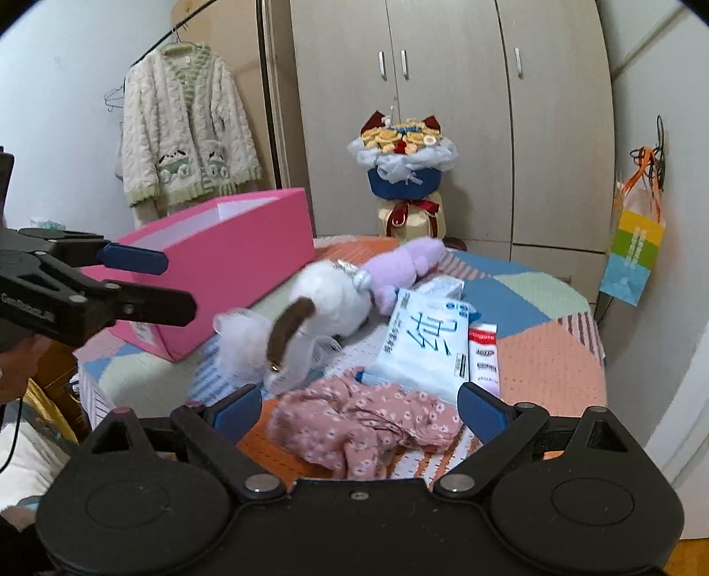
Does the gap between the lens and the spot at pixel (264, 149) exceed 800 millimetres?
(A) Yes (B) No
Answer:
A
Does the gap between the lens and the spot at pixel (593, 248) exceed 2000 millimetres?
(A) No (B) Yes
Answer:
A
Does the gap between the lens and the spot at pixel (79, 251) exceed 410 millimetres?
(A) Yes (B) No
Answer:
B
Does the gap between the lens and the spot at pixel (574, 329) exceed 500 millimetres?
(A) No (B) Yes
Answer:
A
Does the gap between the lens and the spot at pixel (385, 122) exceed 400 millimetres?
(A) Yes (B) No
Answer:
A
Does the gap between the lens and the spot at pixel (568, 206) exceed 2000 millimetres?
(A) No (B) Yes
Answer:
A
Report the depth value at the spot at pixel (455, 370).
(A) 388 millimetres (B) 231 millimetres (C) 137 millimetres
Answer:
B
